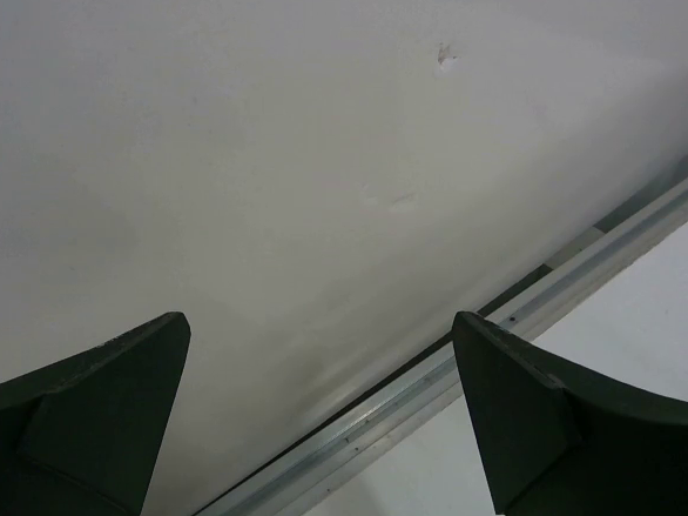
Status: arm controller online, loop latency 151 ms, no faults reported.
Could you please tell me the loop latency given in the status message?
It is 151 ms.
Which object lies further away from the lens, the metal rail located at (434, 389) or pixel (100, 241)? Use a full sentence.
In terms of distance to the camera, between the metal rail located at (434, 389) and pixel (100, 241) the larger belongs to the metal rail located at (434, 389).
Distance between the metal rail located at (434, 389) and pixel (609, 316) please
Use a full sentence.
Taking depth into account, the metal rail located at (434, 389) and pixel (609, 316) are 120 mm apart.
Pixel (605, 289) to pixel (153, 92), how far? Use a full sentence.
The distance of pixel (605, 289) from pixel (153, 92) is about 292 mm.
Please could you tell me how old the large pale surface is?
Sorry, the photo can't show its age.
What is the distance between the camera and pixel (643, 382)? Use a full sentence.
The photo places pixel (643, 382) at a depth of 255 mm.
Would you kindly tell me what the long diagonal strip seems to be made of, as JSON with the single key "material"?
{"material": "metal"}
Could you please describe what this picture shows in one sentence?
Two dark gripper fingers reach in from the lower corners in front of a plain, pale, slightly marked surface, with a grey metal rail running diagonally beside a white area at the lower right.
